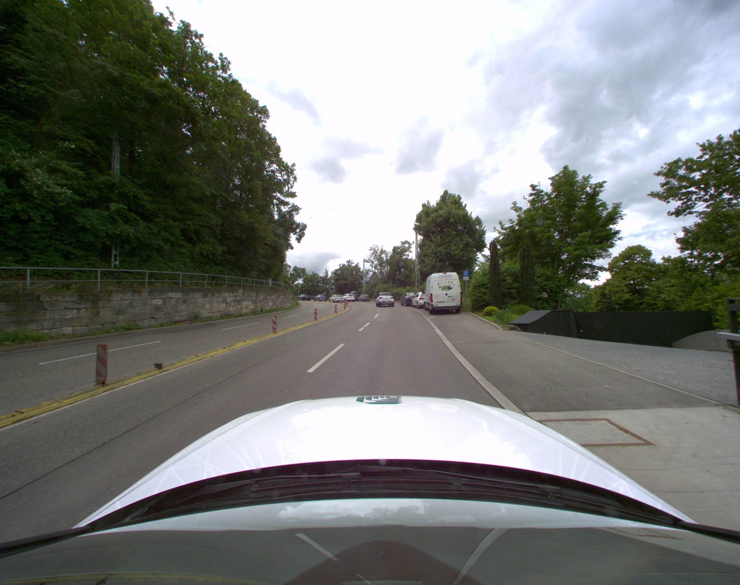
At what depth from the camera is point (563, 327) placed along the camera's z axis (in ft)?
37.9

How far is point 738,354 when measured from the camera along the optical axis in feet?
10.8

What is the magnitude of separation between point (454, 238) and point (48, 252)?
32.2 meters

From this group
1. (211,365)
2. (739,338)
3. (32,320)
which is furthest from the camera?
(32,320)

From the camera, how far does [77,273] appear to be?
37.5 ft

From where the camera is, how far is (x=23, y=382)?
4805 mm

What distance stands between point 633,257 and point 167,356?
140 ft

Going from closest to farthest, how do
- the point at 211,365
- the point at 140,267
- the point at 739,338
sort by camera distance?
1. the point at 739,338
2. the point at 211,365
3. the point at 140,267

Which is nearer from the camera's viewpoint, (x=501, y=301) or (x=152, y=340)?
(x=152, y=340)

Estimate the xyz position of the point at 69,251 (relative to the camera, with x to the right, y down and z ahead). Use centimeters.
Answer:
(-1231, -156, 1114)

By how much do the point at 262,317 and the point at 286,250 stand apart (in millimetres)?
14094

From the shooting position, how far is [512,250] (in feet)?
60.6

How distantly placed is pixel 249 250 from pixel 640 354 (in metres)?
24.8

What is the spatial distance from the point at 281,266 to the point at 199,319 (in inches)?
682

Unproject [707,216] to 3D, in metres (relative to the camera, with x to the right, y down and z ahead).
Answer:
(19.44, -4.28, 16.22)

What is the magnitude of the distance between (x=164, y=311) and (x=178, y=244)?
4902 millimetres

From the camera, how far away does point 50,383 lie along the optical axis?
15.7ft

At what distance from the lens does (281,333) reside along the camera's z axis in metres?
10.8

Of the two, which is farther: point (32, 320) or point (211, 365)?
point (32, 320)

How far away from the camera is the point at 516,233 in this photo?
57.2ft

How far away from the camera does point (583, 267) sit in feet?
55.6

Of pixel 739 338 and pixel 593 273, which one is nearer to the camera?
pixel 739 338

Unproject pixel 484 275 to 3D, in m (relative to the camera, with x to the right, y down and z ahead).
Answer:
(6.44, -0.91, 16.27)
